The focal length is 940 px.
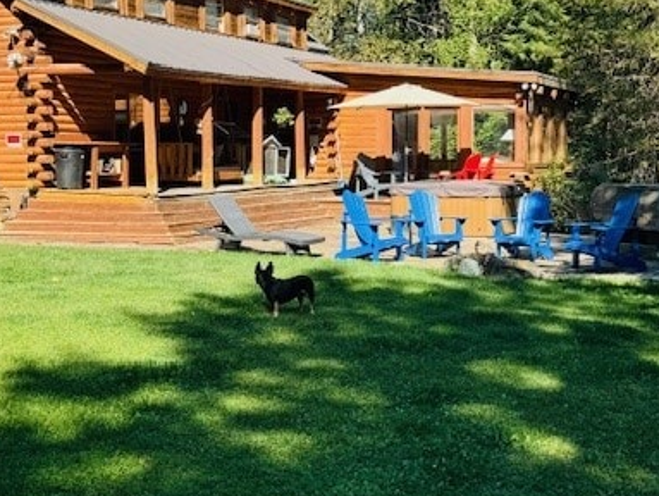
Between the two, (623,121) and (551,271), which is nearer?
(551,271)

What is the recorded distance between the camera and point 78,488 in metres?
4.23

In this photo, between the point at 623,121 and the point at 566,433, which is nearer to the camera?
the point at 566,433

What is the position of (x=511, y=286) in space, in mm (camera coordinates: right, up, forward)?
(1928, -405, 9994)

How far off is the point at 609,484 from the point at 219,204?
997 cm

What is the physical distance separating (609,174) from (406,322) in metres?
17.0

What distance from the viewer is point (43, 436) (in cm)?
490

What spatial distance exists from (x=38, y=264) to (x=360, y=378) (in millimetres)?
6405

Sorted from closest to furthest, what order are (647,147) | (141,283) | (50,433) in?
1. (50,433)
2. (141,283)
3. (647,147)

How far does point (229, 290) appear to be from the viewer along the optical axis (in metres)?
9.42

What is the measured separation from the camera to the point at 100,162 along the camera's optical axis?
59.1 feet

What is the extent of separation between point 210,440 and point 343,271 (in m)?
6.12

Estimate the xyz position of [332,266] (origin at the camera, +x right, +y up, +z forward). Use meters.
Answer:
(0.04, -0.21, 11.37)

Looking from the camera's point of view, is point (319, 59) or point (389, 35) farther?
point (389, 35)

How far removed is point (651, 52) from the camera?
70.2ft

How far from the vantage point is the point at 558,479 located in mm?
4471

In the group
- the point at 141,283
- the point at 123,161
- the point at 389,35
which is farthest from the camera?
the point at 389,35

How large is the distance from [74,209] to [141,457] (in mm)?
11395

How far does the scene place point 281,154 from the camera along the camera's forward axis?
22.6 m

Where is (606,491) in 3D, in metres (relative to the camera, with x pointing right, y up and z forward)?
(1.25, -1.10, 4.34)

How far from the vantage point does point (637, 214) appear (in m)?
13.8

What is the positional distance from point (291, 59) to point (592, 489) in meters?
20.4

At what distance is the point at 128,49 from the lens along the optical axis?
1539 cm
